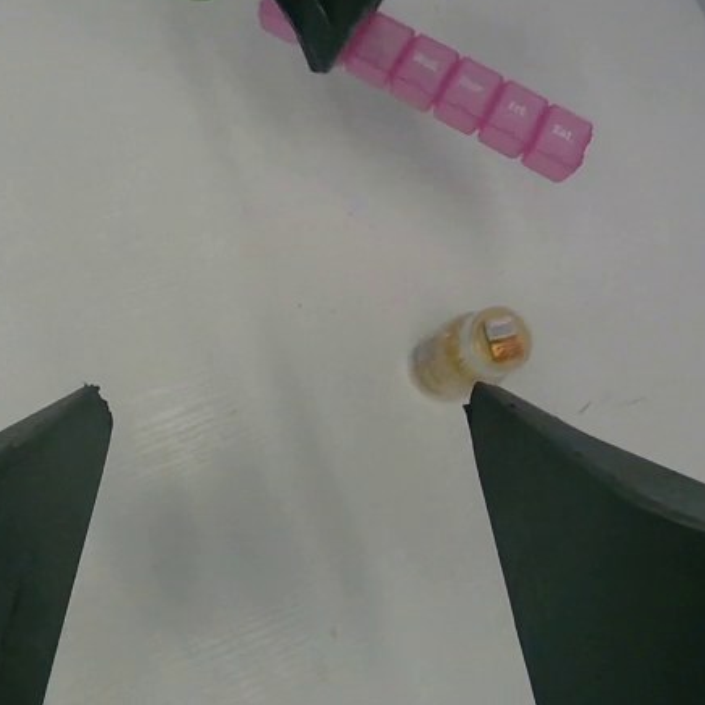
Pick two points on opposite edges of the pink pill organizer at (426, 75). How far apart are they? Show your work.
True size ≈ 3.7 cm
Edge pixels: (453, 126), (485, 66)
Size in pixels = sqrt((485 - 453)^2 + (126 - 66)^2) = 68 px
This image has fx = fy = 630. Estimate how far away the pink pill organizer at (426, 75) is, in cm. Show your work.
Distance = focal length * true size / size in pixels = 630 * 3.7 / 68 = 34.3 cm
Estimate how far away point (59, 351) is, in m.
0.418
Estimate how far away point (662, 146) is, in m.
0.539
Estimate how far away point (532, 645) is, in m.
0.113
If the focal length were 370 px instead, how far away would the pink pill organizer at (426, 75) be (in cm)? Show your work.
Distance = focal length * true size / size in pixels = 370 * 3.7 / 68 = 20.1 cm
